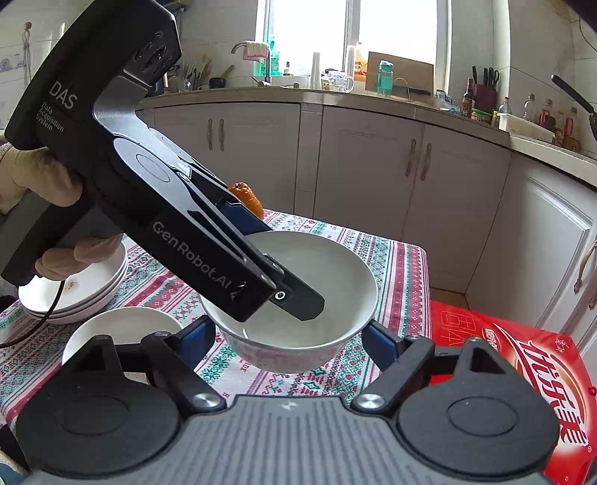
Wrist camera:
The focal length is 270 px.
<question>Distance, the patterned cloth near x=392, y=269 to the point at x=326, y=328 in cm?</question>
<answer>The distance is about 29.7cm.</answer>
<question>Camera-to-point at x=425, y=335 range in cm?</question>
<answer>The depth is 30.6cm.</answer>
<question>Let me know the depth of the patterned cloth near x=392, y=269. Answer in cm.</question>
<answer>I'd say 43.1cm.</answer>
